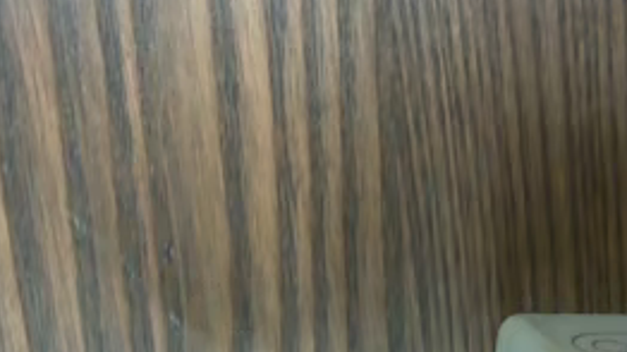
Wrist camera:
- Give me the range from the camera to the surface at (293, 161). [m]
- about 0.112 m
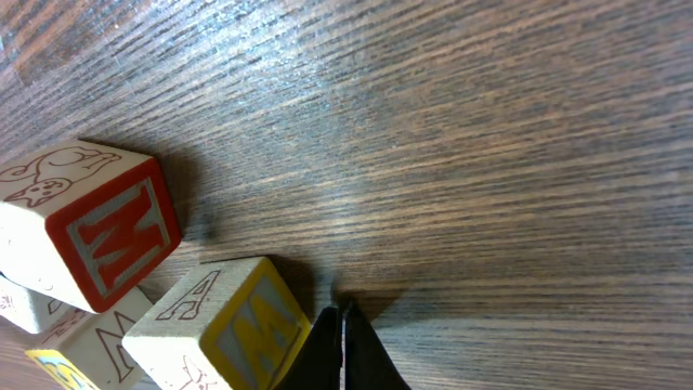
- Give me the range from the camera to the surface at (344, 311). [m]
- about 0.096 m
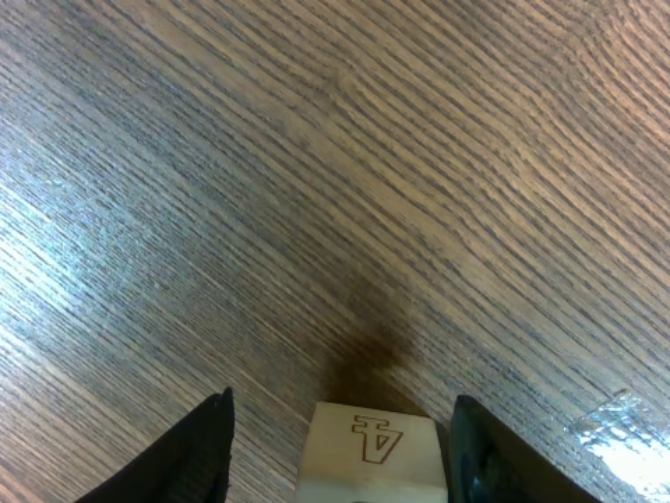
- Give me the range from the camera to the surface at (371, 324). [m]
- about 0.114 m
